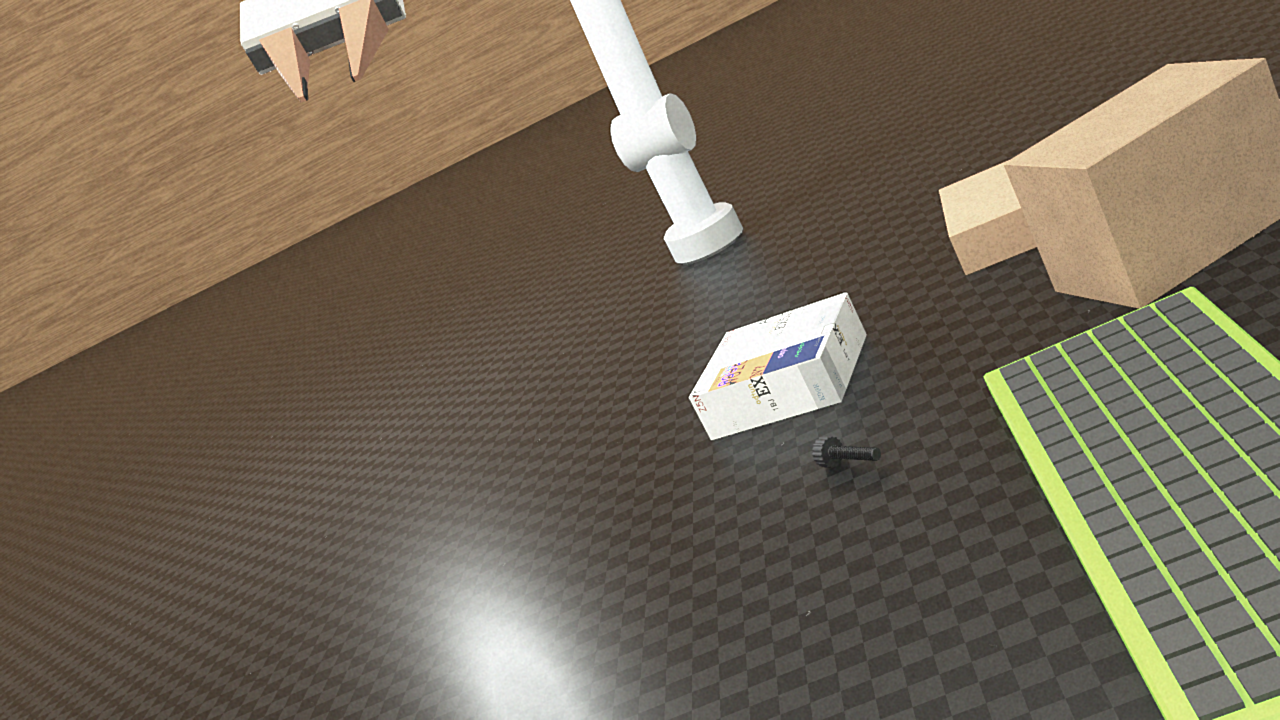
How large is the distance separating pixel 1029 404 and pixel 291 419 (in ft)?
3.643

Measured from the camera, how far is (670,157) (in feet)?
4.418

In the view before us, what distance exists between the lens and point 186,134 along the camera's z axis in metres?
3.340

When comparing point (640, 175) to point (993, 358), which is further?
point (640, 175)

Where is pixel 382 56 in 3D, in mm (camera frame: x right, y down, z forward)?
(-644, -759, 3251)

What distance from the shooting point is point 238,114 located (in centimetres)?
331.7

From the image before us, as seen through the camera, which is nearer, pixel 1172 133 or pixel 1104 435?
pixel 1104 435

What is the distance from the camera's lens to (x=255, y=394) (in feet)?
6.125

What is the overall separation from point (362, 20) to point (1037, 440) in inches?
22.25

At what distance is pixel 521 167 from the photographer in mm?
2672

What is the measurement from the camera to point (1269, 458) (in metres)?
0.569

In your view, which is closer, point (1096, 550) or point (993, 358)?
point (1096, 550)

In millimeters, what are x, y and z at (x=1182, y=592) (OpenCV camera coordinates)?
(217, 93, 520)

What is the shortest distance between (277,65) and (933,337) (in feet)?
1.667

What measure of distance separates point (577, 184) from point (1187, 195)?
4.775 ft

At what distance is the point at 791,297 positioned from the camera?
3.690ft

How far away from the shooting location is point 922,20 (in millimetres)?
2006
